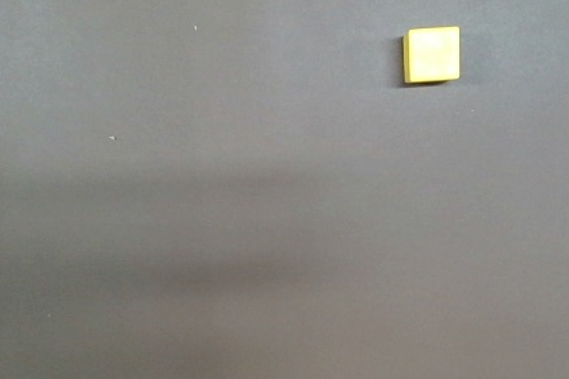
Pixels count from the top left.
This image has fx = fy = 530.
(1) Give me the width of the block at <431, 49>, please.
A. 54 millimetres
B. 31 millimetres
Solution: A. 54 millimetres
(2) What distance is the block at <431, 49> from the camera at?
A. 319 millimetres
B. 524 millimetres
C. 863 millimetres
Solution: B. 524 millimetres
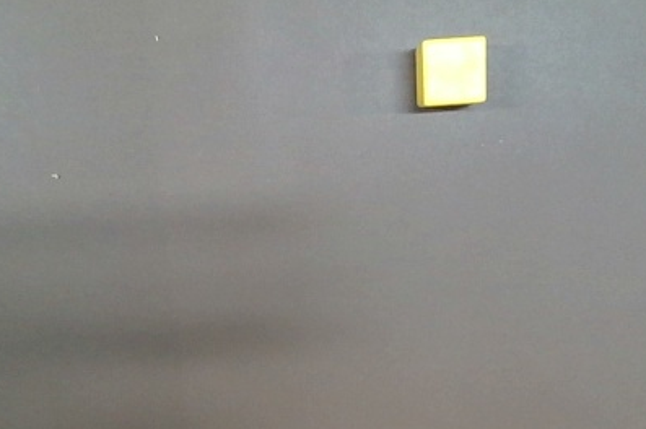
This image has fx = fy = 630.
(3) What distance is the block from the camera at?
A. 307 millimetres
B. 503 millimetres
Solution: B. 503 millimetres
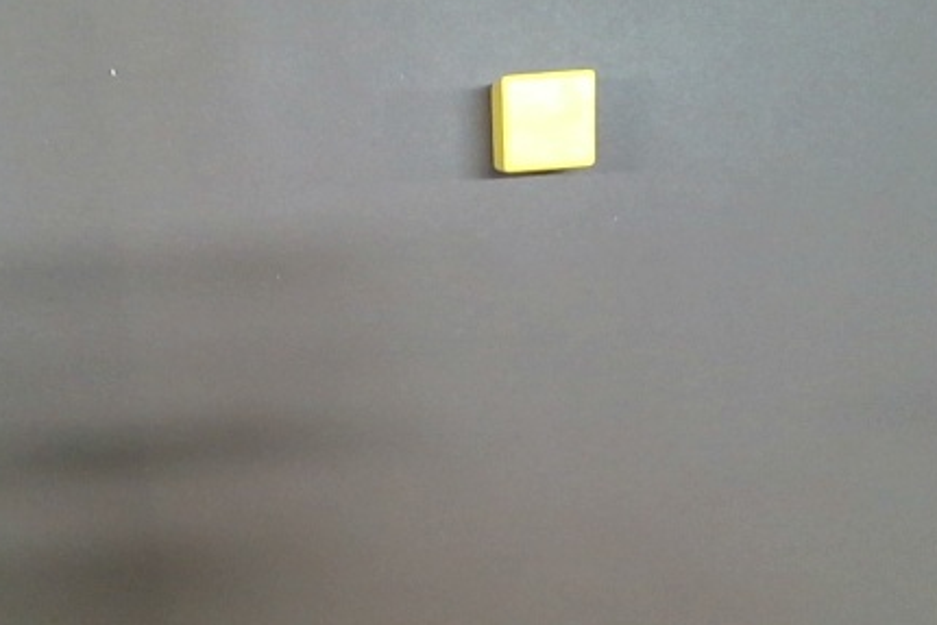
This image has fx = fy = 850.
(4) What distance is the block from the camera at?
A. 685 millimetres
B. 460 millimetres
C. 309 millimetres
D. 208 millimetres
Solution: B. 460 millimetres
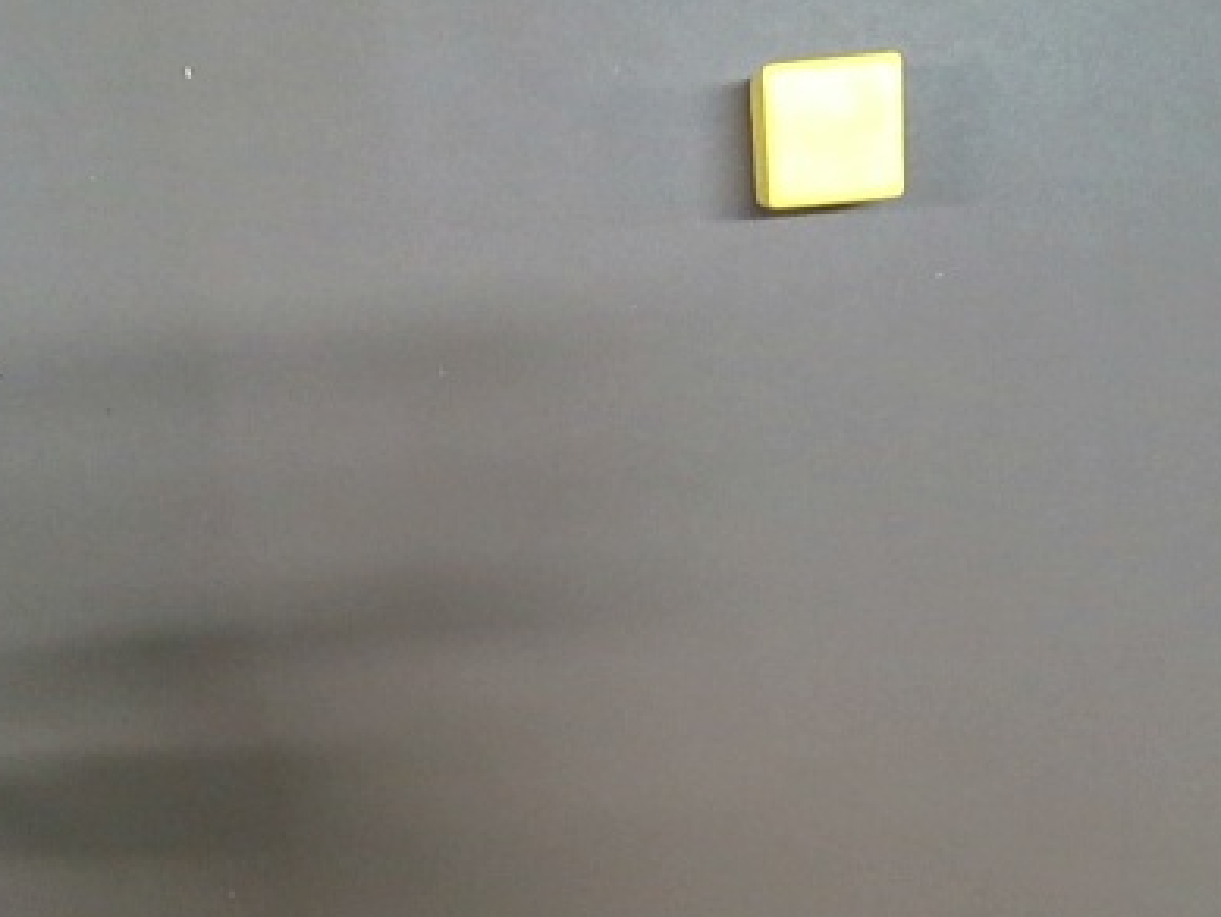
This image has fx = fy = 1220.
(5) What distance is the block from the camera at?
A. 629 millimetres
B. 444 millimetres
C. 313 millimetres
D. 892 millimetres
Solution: B. 444 millimetres
